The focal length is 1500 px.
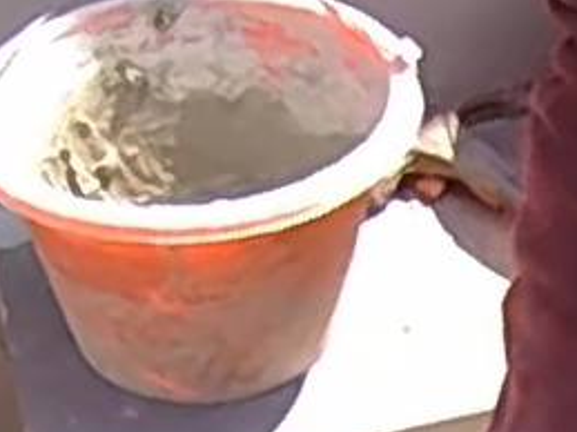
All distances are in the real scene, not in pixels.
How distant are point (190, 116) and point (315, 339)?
0.580ft

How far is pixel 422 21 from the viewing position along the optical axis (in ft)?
3.24

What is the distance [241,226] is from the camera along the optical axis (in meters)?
0.72

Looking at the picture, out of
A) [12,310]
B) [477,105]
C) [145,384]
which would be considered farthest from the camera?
[477,105]

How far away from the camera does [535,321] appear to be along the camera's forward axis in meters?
0.39

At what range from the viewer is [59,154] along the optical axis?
887 mm

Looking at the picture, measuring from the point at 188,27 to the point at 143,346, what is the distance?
213 millimetres

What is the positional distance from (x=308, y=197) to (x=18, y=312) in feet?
0.81

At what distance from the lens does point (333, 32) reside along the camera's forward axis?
88.7 centimetres

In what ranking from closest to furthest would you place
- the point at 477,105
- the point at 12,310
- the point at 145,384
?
the point at 145,384 < the point at 12,310 < the point at 477,105

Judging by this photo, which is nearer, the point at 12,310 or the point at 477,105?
the point at 12,310

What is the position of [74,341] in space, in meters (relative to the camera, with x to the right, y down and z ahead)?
(-0.124, 0.073, 0.872)

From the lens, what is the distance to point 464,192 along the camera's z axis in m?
0.99

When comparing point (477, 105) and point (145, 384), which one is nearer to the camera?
point (145, 384)

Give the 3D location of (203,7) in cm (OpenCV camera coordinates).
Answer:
(-5.1, -12.6, 90.6)

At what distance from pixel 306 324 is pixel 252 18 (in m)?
0.20

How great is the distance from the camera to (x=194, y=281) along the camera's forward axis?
77.5cm

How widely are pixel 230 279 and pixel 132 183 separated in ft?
0.57

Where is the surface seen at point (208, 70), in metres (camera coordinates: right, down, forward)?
(-0.049, -0.090, 0.928)

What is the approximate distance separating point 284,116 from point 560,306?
0.57 meters

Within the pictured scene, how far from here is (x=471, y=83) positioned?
1.01 m

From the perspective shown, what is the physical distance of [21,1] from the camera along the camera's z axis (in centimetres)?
94.5
